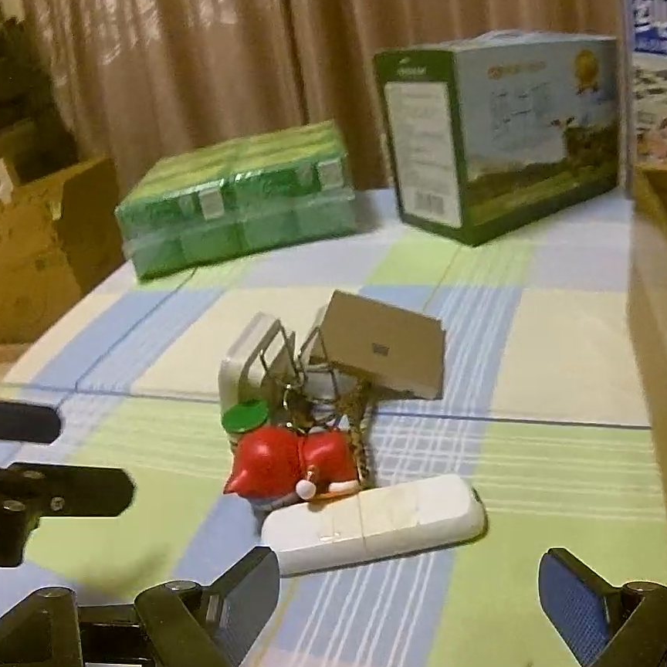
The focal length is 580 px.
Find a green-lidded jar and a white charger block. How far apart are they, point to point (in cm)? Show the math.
Green-lidded jar: pixel (247, 419), depth ≈ 33.9 cm
White charger block: pixel (245, 357), depth ≈ 34.1 cm
Difference across the image ≈ 3.8 cm
Depth difference = 34.1 - 33.9 = 0.2 cm
Straight-line distance = √(difference across the image² + depth difference²) = √(3.8² + 0.2²) = 3.8 cm
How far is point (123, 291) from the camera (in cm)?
60.1
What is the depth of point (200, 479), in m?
0.347
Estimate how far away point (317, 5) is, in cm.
118.0
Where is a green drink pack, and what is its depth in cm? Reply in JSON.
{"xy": [238, 199], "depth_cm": 56.9}
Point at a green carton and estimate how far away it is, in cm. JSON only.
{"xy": [500, 141], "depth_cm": 51.6}
